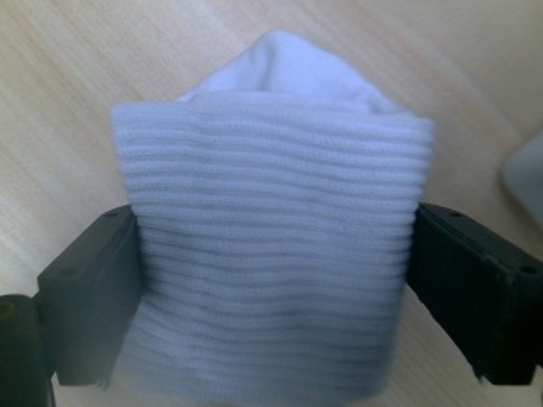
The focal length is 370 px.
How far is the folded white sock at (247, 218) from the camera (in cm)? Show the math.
Real span ≈ 6.6 cm
Endpoints: (138, 218), (413, 218)
Apparent span = 413 − 138 = 275 px
Depth = focal length × real span ÷ apparent span = 370 × 6.6 ÷ 275 = 8.9 cm
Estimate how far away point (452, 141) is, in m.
0.116
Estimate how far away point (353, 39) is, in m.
0.116
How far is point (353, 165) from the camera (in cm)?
8.1
